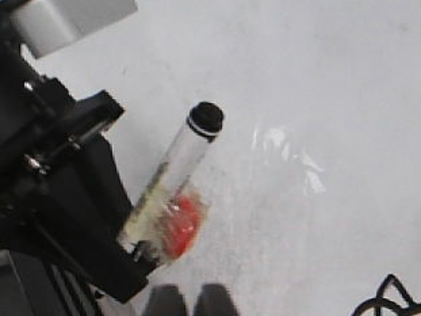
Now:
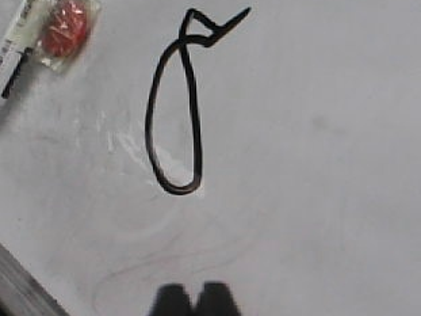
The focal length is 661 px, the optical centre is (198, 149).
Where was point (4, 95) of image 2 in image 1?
hidden
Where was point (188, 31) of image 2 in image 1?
[385, 295]
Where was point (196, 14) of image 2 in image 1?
[396, 282]
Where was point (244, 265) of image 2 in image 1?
out of view
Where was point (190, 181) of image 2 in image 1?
out of view
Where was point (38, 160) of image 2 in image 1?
out of view
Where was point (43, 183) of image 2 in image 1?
out of view
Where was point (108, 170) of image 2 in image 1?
out of view
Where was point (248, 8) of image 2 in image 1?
out of view
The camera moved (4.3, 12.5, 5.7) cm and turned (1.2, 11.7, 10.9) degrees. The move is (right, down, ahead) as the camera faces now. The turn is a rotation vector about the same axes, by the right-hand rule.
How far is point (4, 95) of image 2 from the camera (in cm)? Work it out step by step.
Same point in image 1: hidden, so can't triangulate
Depth ≈ 33.2 cm
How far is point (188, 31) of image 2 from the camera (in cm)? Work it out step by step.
Same point in image 1: (385, 295)
Lens distortion: small
Without the rotation = (385, 295) rotated by (-1.2, -11.7, -10.9) degrees = (271, 279)
Shift in y = 279 - 31 = 248 px
Pixels from centre = 279 - 149 = 130 px
Depth = (focal length × move down - pixels from centre × move ahead) / shift = (661 × 12.5 - 130 × 5.7) / 248 = (8262.5 - 741) / 248 = 7521.5 / 248 = 30.3 cm
